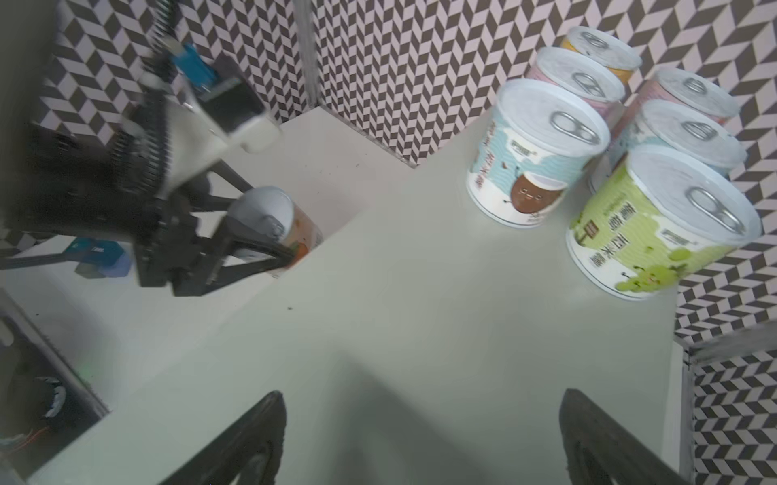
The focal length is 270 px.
(1) I need the width of the light blue coconut can near 546,133. Use a full sentence.
Solution: The estimated width of the light blue coconut can near 546,133 is 64 mm.
(2) From the camera, how far is the silver pull-tab lid near 581,132? Use a full sentence.
Solution: The distance from the camera to the silver pull-tab lid near 581,132 is 168 mm.
(3) Tell me the distance from the viewpoint to the green grape can near 667,216. Use a full sentence.
Solution: Judging by eye, the green grape can near 667,216 is 139 mm from the camera.
(4) Depth reading at the light blue coconut can near 546,133? Use a full sentence.
Solution: From the lens, the light blue coconut can near 546,133 is about 160 mm away.
